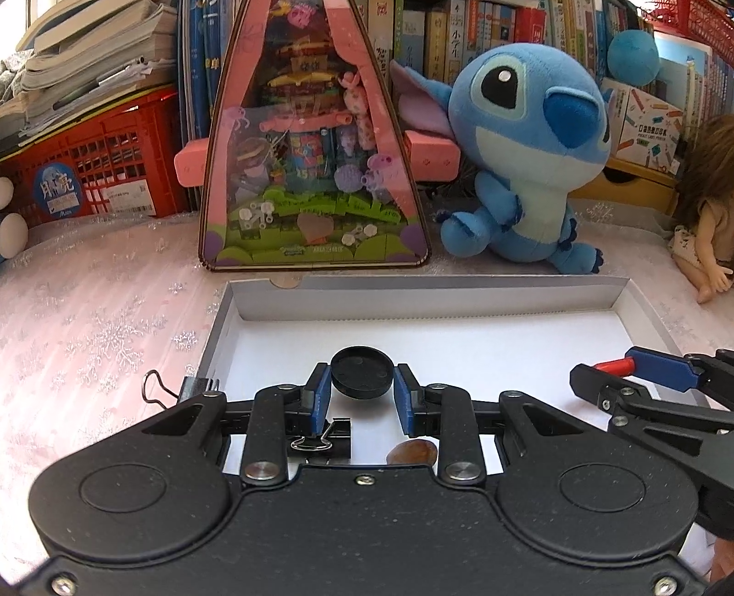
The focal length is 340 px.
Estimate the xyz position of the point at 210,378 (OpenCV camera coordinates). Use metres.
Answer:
(-0.073, 0.042, 0.145)

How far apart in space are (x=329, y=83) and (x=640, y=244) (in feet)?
1.273

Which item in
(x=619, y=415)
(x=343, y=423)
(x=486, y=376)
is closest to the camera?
(x=619, y=415)

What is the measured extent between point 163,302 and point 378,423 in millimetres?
179

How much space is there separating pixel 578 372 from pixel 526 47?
227mm

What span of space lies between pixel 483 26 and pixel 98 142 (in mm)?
416

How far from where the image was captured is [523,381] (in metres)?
0.187

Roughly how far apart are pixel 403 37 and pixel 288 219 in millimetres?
231

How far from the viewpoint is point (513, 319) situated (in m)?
0.223

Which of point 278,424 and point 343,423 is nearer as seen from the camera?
point 278,424

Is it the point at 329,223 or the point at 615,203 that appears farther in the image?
the point at 615,203

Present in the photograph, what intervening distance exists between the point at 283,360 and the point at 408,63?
1.020 feet

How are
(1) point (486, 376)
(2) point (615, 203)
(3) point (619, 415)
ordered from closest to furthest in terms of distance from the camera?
(3) point (619, 415), (1) point (486, 376), (2) point (615, 203)

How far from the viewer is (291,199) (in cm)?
23.9

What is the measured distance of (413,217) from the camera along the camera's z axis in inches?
9.78

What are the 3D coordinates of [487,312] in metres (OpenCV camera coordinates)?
(0.083, 0.016, 0.222)

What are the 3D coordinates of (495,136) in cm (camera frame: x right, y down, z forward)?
(9.2, -10.8, 21.2)

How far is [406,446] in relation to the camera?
143 millimetres

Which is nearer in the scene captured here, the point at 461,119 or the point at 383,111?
the point at 383,111

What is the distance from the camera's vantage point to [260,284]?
0.666 ft

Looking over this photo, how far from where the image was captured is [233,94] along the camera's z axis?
0.176 m

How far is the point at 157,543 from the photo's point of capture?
35 millimetres

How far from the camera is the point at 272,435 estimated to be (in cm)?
7.3
